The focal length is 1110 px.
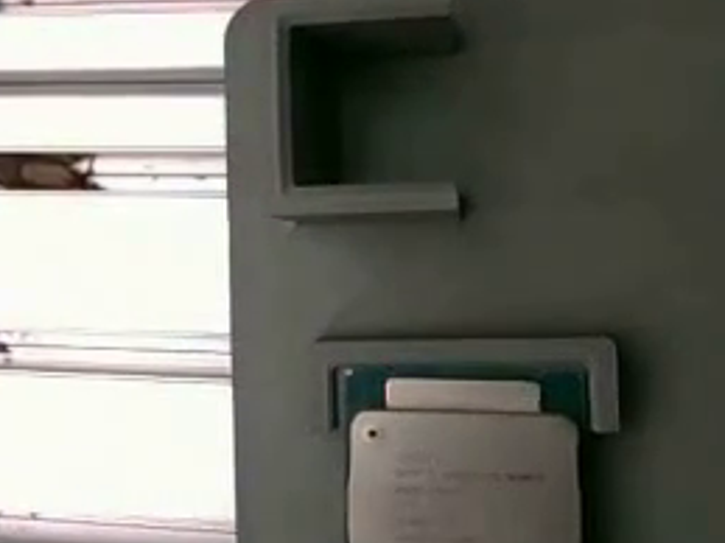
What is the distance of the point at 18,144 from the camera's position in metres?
0.237

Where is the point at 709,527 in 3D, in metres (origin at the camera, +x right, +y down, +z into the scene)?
(0.063, 0.047, 0.214)

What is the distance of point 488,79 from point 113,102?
0.080 metres

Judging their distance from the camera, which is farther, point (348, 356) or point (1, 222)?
point (1, 222)

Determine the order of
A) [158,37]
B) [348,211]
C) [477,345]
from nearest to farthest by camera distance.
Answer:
1. [348,211]
2. [477,345]
3. [158,37]

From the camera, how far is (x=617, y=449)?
0.705 ft

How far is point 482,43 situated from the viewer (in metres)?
0.218

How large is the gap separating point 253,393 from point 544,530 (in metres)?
0.061

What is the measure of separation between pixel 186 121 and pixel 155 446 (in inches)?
2.73

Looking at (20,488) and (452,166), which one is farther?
(20,488)

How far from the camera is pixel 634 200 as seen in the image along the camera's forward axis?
0.704 ft

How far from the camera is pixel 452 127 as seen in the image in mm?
218

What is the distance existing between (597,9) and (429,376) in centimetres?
7.7

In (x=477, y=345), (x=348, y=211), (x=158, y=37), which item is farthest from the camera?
(x=158, y=37)

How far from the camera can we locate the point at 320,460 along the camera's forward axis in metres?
0.220

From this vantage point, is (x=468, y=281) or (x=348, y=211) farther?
(x=468, y=281)

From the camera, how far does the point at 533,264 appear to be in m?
0.216

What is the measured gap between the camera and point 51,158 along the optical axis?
0.784ft

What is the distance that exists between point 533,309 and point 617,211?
2.4 cm

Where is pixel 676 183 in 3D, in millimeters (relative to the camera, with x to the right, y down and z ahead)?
(59, -17, 214)

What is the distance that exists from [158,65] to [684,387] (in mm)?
124

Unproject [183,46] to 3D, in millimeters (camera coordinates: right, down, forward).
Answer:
(-38, -48, 232)

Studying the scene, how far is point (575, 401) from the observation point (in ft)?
0.681
